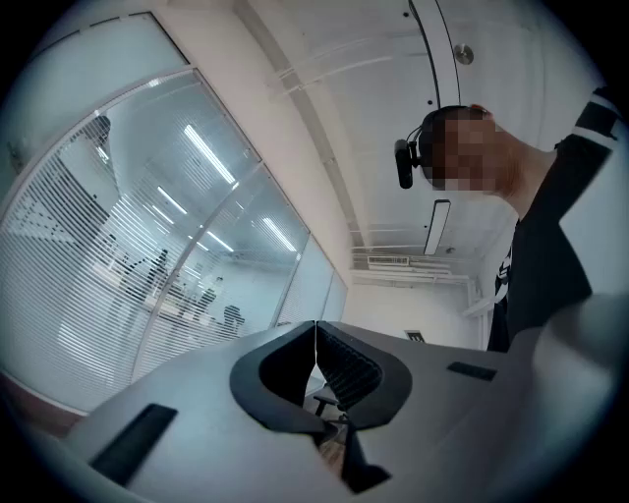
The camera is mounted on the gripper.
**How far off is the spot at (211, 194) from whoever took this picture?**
around 77.9 centimetres

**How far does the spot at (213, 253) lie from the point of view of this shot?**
around 83.0 centimetres

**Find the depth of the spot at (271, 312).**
around 126.7 centimetres

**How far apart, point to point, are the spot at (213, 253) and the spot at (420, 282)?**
around 379.1 centimetres

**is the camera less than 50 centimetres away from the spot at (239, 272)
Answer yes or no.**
no

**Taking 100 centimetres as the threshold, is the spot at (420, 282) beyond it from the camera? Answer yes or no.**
yes

